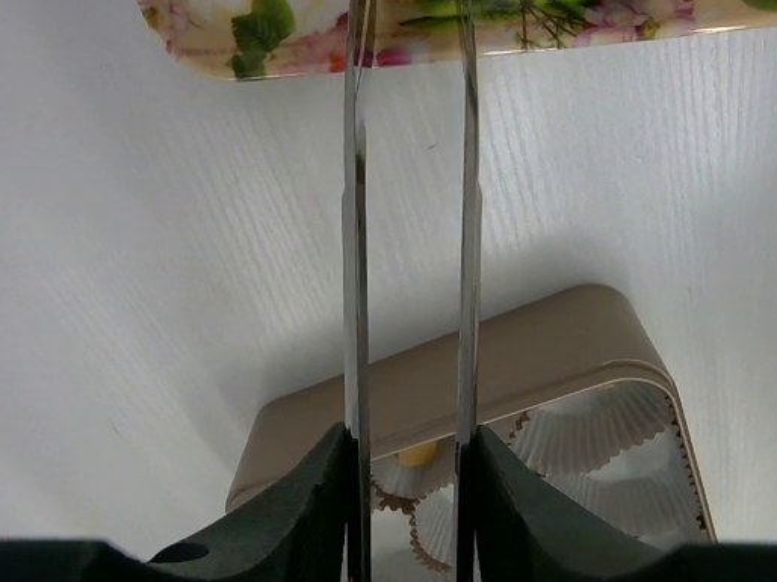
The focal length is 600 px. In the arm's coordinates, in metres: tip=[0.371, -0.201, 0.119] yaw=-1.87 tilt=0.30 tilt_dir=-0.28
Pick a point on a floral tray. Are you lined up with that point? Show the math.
Floral tray: pixel (235, 38)
Spot straight below the gripper: (413, 267)
Offset right in the picture ~ -0.055 m
Offset up in the picture ~ 0.081 m
Picture right, in the arm's axes = (cos(yaw), sin(yaw)) = (cos(-1.87), sin(-1.87)) = (-0.295, -0.956)
Picture up, in the arm's axes = (-sin(yaw), cos(yaw)) = (0.956, -0.295)
Move = offset right * picture right + offset up * picture up = -0.055 * (-0.295, -0.956) + 0.081 * (0.956, -0.295) = (0.094, 0.029) m
Goal = tip + move = (0.371, -0.201) + (0.094, 0.029) = (0.465, -0.172) m
Length of the move = sqrt(0.094**2 + 0.029**2) = 0.098 m
Lined up (within 0.02 m)? 0.098 >= 0.02, so no
